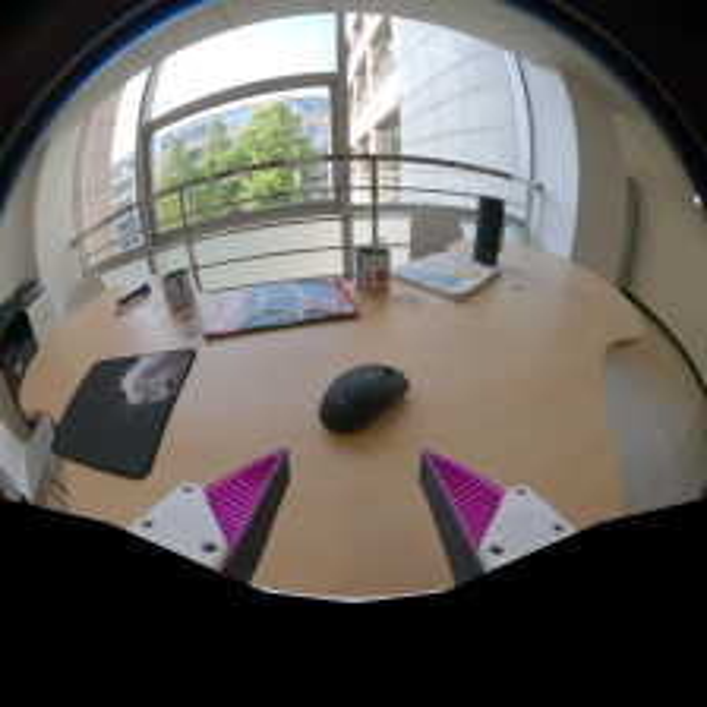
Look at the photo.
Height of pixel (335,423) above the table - 17 millimetres.
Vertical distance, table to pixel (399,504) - 0 millimetres.
